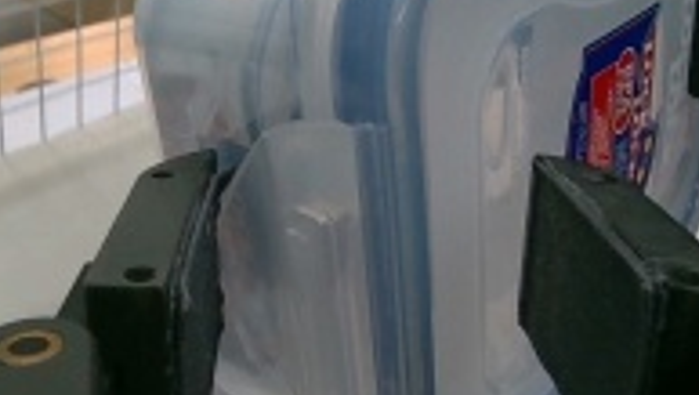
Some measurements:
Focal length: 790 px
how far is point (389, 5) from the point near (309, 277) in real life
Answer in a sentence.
Measured in 3D, the distance from the point near (309, 277) to point (389, 5) is 1.4 in.

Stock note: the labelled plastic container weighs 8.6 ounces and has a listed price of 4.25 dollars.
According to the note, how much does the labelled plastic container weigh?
The labelled plastic container weighs 8.6 ounces.

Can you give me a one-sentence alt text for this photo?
Two dark gripper jaws are positioned around translucent plastic containers with blue trim, one of which carries a red and blue label.

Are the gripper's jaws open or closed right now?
Open, with plastic items between them

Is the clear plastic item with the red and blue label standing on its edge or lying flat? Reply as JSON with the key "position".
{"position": "standing on its edge"}

